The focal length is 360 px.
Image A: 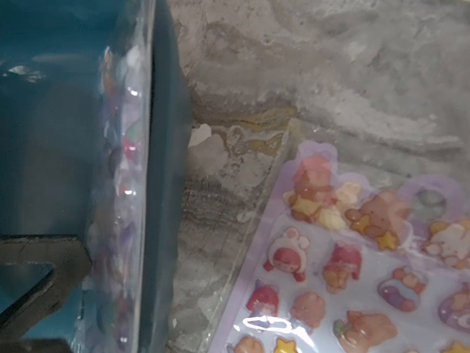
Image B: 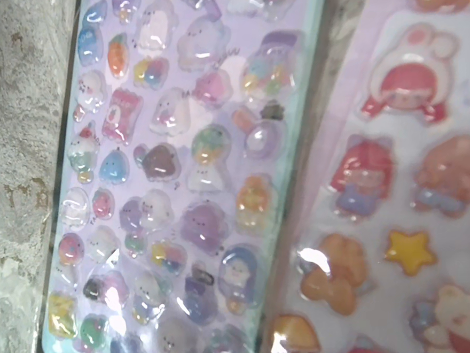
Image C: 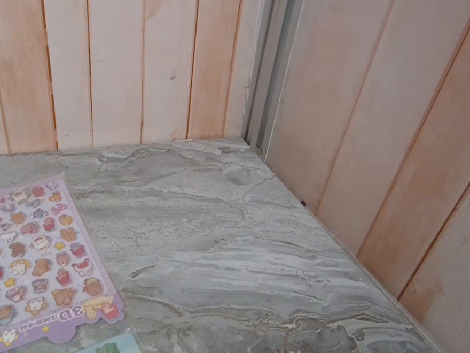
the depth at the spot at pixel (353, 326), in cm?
28.6 centimeters
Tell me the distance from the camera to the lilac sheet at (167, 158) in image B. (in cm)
11.9 centimeters
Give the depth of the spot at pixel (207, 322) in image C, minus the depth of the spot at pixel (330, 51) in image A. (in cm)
10.0 centimeters
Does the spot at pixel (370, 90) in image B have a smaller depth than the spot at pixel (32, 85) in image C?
yes
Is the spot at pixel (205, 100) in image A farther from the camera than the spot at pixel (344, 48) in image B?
yes
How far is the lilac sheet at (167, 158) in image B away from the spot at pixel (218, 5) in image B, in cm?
4.5 centimeters
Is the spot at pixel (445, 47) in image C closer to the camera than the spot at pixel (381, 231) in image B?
no
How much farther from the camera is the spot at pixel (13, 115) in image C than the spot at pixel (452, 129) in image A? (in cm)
24.5 centimeters
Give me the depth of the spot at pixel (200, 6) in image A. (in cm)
16.7 centimeters
